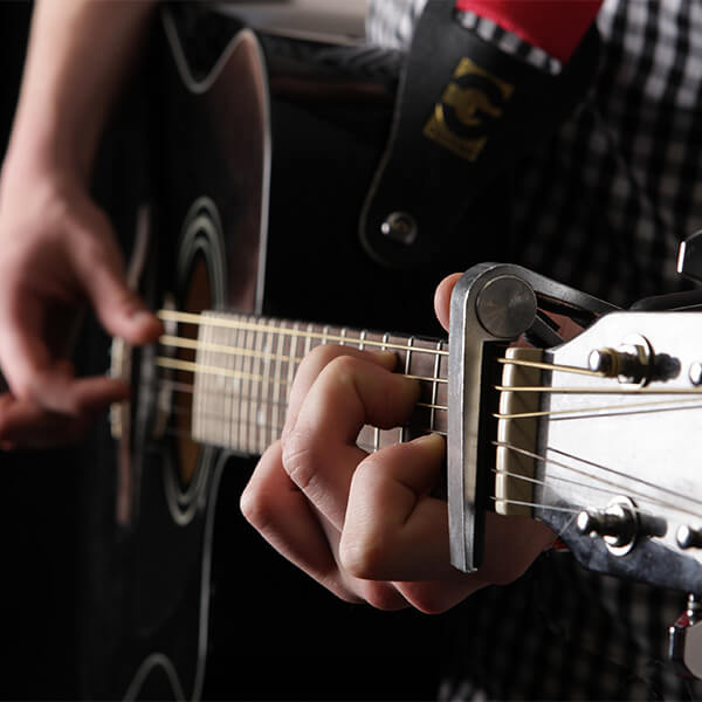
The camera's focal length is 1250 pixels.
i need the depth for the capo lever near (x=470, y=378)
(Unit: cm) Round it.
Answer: 32 centimeters.
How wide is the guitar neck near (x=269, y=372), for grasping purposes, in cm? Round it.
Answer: 4 centimeters.
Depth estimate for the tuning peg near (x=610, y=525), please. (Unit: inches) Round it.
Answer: 12 inches.
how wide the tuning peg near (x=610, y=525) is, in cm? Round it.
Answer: 1 centimeter.
